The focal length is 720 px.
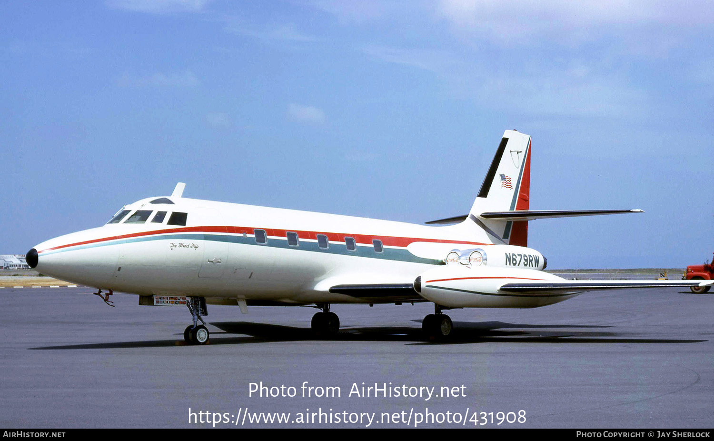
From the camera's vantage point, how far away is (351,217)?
18.5 metres

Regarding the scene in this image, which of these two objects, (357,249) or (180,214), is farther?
(357,249)

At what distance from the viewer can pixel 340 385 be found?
30.3 ft

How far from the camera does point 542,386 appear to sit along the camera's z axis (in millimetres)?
9031

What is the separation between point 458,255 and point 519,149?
5.28m

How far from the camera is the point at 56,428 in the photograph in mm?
6508

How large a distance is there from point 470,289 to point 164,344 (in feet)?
22.0

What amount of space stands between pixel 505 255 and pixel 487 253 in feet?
2.16

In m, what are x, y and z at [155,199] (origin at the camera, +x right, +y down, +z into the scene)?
(-4.15, -0.43, 14.76)

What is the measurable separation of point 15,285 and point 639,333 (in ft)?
179

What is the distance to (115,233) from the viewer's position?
13.8m

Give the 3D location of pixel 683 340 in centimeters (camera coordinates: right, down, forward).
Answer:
(709, 261, 1553)

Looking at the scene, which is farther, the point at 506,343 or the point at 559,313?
the point at 559,313

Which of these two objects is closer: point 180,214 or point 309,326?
point 180,214

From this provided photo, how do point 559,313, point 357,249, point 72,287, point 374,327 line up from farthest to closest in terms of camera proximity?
point 72,287 → point 559,313 → point 374,327 → point 357,249

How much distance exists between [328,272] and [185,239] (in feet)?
12.9

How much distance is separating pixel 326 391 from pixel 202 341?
6919 mm

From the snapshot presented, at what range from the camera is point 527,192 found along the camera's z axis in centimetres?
2292

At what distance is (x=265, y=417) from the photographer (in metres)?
7.14

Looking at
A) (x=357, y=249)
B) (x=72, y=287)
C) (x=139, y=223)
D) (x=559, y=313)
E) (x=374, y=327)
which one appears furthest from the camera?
(x=72, y=287)

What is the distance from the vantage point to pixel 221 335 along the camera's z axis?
18.0m

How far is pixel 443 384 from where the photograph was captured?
9.29 meters

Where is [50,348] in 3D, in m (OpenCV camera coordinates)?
(-6.06, 2.53, 14.17)
